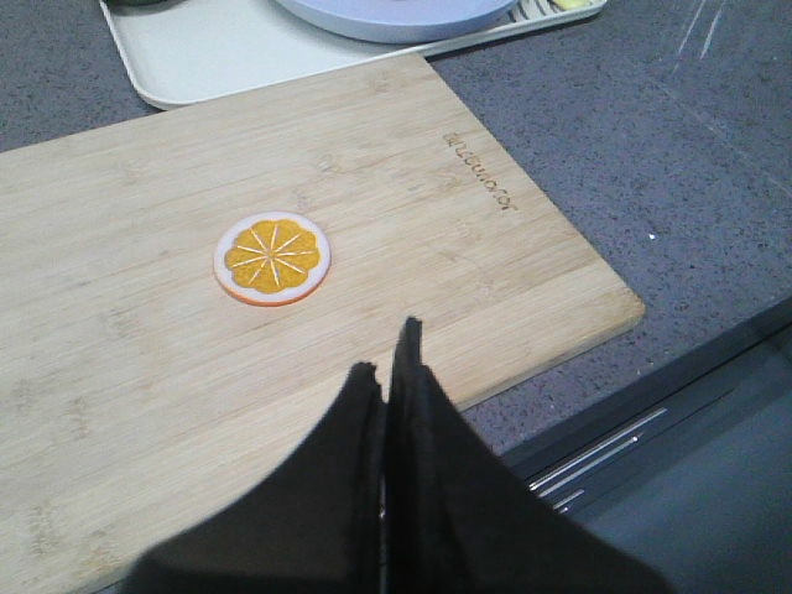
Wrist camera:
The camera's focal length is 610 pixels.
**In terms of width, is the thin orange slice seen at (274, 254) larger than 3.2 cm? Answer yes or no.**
Yes.

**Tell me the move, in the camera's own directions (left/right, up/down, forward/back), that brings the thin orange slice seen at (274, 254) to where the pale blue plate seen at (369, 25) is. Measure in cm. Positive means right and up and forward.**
4.3, 15.7, 10.6

